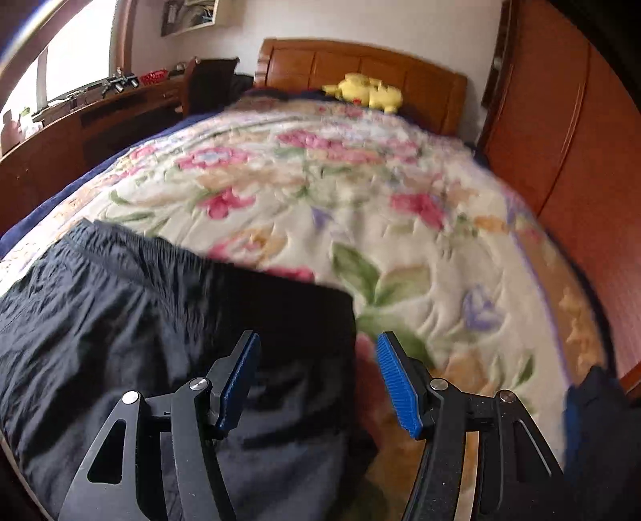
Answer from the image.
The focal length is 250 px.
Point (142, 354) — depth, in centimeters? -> Close to 18.3 cm.
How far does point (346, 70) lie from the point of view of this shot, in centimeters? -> Point (346, 70) sits about 117.0 cm away.
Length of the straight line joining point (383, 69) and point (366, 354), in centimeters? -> They're about 167.1 cm apart.
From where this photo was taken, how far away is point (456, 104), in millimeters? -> Looks like 1146 mm.
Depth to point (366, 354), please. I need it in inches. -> Approximately 9.0 in.
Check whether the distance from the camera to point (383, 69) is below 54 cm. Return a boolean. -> False
